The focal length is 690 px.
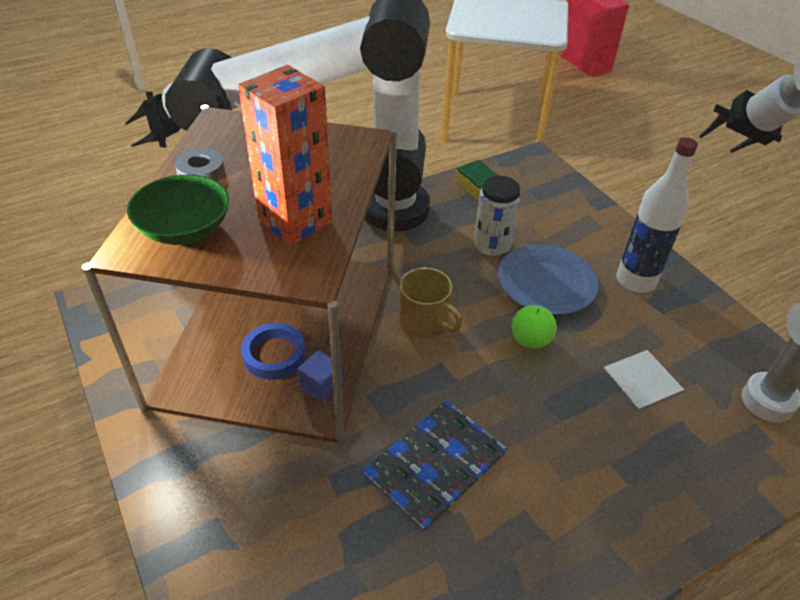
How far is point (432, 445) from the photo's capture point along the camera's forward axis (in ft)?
3.393

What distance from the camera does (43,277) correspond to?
2218 mm

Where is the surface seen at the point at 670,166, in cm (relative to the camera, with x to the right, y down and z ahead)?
(44.3, -21.9, 113.4)

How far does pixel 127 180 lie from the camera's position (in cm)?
258.9

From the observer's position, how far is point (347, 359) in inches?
45.12

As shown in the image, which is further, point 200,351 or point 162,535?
point 200,351

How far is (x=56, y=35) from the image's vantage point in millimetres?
3391

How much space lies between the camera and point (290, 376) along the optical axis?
1.118m

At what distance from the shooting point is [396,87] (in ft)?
3.929

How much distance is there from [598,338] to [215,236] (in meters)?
0.678

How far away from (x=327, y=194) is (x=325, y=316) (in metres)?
0.359

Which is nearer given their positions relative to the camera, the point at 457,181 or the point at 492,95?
the point at 457,181

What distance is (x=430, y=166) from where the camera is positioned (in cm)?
270.8

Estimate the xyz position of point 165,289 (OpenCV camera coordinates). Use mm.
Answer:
(-428, -19, 1262)

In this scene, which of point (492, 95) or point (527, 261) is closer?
point (527, 261)

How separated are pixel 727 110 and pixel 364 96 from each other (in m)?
2.172

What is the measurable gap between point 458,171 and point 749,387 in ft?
2.348
